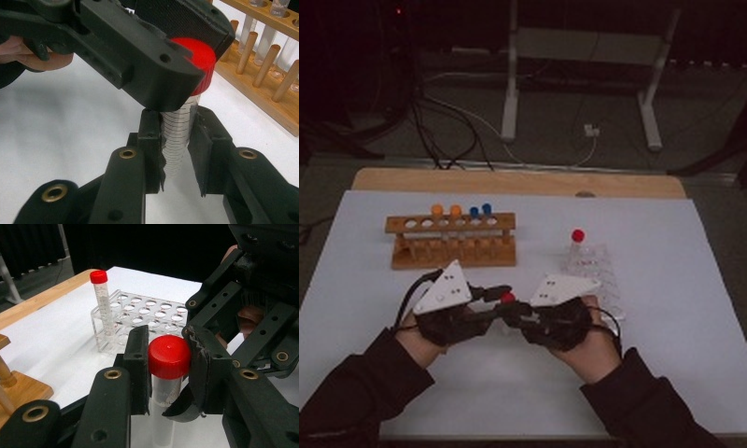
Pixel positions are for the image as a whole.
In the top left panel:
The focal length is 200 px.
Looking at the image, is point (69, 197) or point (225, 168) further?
point (225, 168)

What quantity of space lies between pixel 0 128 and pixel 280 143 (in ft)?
1.065

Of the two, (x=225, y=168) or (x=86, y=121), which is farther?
(x=86, y=121)

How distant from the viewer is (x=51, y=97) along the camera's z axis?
27.4cm

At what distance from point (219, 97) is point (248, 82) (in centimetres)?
4.3

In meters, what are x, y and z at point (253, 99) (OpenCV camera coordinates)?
(0.132, -0.016, 0.253)

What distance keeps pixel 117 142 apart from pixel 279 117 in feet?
0.621

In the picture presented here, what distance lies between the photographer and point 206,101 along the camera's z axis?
10.28 inches

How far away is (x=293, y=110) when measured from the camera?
0.228 metres

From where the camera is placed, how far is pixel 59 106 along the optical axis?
0.869 feet

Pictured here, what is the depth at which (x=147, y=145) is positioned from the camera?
0.075 metres

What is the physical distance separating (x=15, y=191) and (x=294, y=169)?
0.277m

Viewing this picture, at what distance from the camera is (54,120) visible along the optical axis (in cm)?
24.9

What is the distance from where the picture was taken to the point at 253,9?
237 mm

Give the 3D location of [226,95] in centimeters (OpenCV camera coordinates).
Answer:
(10.2, -2.2, 26.6)

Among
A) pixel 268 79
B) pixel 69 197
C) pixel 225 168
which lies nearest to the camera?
pixel 69 197

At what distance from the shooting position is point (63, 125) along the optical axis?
24.5cm
